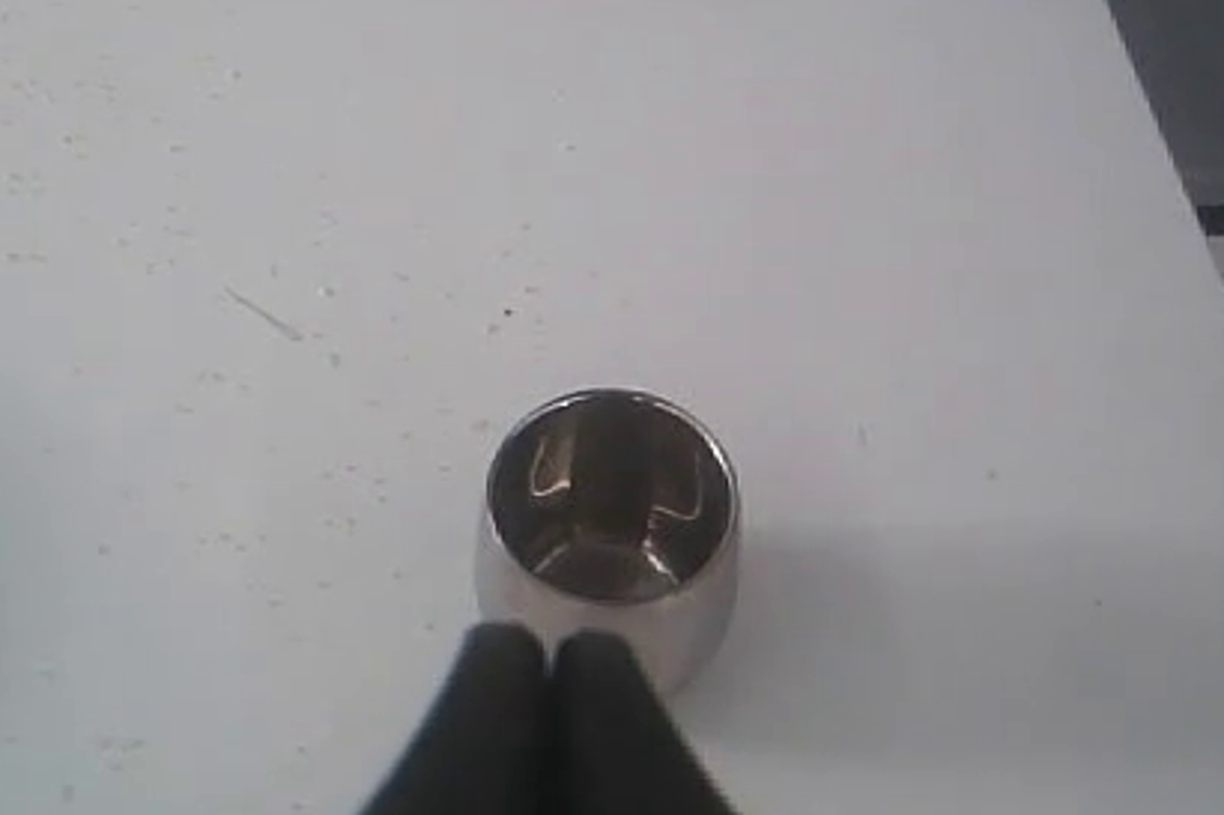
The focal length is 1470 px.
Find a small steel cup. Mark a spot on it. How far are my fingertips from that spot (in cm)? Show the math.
Where the fingertips would meet: at (541, 741), depth ≈ 12.0 cm
Small steel cup: at (607, 529), depth ≈ 44.2 cm
Forward = object depth - fingertip depth = 44.2 - 12.0 = 32.2 cm
Right of the fingertips ≈ 1.9 cm
Down from the fingertips ≈ 2.2 cm
Total distance = √(forward² + right² + down²) = √(32.2² + 1.9² + 2.2²) = 32.3 cm
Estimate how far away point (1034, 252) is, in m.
0.538
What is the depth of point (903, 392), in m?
0.498
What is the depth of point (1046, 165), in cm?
56.5
